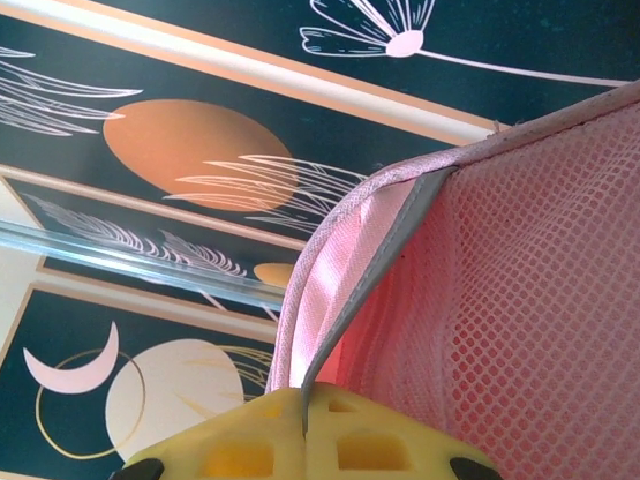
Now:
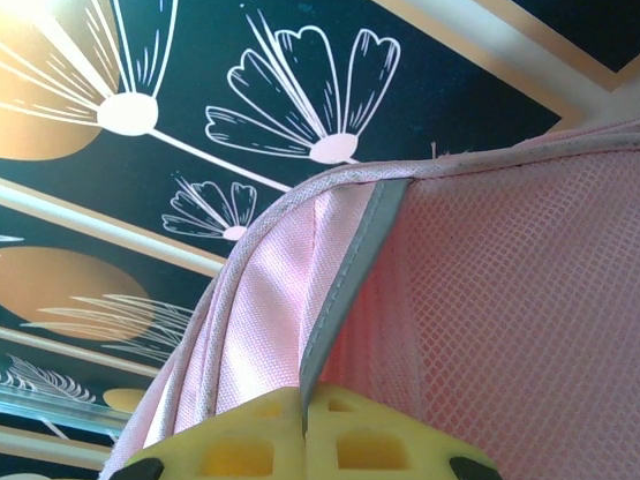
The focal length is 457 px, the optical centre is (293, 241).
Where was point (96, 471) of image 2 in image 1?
[253, 340]
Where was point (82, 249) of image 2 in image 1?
[208, 97]
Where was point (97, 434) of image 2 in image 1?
[252, 306]
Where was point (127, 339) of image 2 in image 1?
[271, 209]
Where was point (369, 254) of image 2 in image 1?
moved
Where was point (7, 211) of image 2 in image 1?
[117, 54]
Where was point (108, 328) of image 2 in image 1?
[250, 197]
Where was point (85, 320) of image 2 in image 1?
[225, 188]
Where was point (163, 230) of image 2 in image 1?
[302, 53]
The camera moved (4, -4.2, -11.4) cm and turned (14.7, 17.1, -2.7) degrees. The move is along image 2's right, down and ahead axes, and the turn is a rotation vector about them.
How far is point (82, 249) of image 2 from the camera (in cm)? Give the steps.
In image 1: (208, 97)
Lens distortion: small
Corrected for the turn = (208, 97) rotated by (-14.7, -17.1, 2.7) degrees = (66, 204)
Parallax in y = 204 - 249 = -45 px
Pixels from centre = 204 - 241 = -37 px
Depth = (focal length * move down - pixels from centre * move ahead) / parallax = (457 * (-4.2) - (-37) * (-11.4)) / (-45) = (-1919.4 - 421.8) / (-45) = -2341.2 / (-45) = 52.0 cm
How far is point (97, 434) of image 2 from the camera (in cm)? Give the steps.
In image 1: (252, 306)
Lens distortion: small
Corrected for the turn = (252, 306) rotated by (-14.7, -17.1, 2.7) degrees = (90, 439)
Parallax in x = 90 - 97 = -7 px, too small to triangulate
Estimated depth ≈ 92.3 cm
